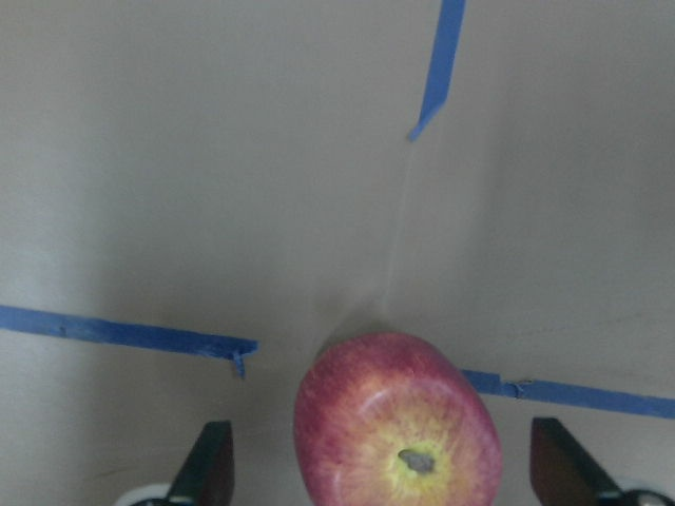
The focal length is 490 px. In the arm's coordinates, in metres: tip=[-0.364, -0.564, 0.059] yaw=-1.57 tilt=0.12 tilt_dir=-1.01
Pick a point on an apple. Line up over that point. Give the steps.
Apple: at (394, 429)
Spot straight below the gripper: (378, 430)
Gap right in the image ≈ 0.004 m
Gap up in the image ≈ 0.003 m
Image right, in the arm's axes = (cos(yaw), sin(yaw)) = (cos(-1.57), sin(-1.57)) = (0.001, -1.000)
Image up, in the arm's axes = (-sin(yaw), cos(yaw)) = (1.000, 0.001)
Move = gap right × image right + gap up × image up = 0.004 × (0.001, -1.000) + 0.003 × (1.000, 0.001) = (0.003, -0.004) m
Goal = tip + move = (-0.364, -0.564) + (0.003, -0.004) = (-0.361, -0.568) m
Length of the move = √(0.003² + (-0.004)²) = 0.005 m
Lined up before the move (within 0.02 m)? 0.005 < 0.02, so yes
